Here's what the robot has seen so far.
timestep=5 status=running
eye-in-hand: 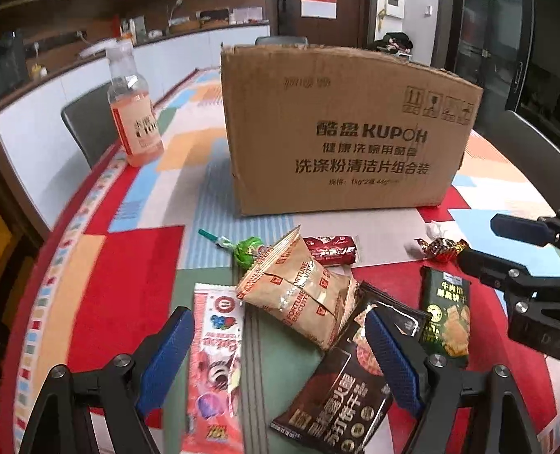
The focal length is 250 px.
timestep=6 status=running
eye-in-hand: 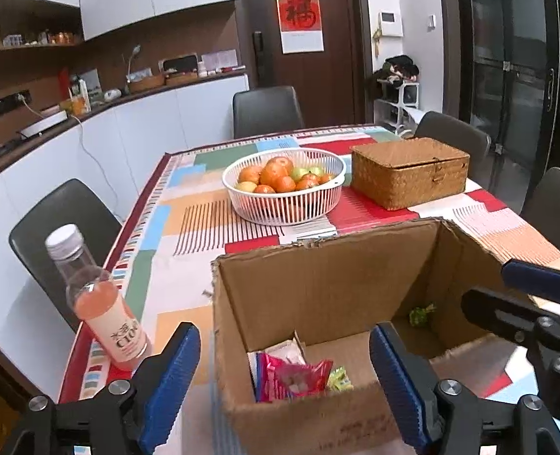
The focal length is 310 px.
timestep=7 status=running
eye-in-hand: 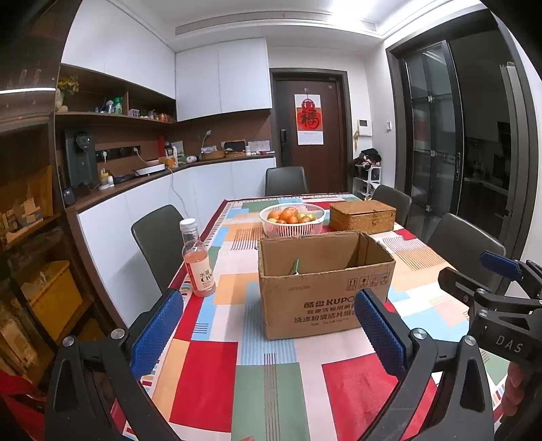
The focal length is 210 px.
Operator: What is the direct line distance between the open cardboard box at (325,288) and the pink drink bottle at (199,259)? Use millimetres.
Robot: Approximately 289 mm
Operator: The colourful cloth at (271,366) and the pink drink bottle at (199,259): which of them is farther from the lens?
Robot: The pink drink bottle
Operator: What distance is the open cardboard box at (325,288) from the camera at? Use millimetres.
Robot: Approximately 308 mm
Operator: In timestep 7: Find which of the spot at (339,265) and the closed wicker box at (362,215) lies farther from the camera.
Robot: The closed wicker box at (362,215)
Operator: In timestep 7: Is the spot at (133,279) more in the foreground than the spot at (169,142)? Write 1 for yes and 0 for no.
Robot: 1
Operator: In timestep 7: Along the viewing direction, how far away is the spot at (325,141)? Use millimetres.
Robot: Approximately 2405 mm
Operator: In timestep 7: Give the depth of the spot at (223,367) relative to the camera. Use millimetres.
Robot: Approximately 304 mm
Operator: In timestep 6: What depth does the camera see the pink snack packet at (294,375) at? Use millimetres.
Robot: Approximately 262 mm
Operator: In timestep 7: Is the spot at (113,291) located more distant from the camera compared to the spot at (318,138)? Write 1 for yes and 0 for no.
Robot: 0
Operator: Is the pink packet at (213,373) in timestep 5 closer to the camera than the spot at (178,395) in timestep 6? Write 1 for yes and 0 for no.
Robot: 0
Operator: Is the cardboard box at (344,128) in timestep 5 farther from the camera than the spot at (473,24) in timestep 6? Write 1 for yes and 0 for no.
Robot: 0
